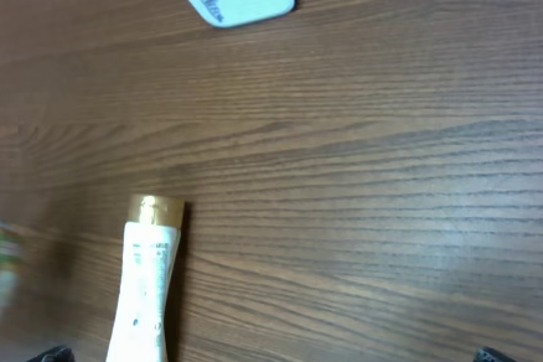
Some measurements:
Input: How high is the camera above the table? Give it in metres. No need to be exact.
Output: 0.30 m
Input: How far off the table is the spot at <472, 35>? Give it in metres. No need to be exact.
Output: 0.00 m
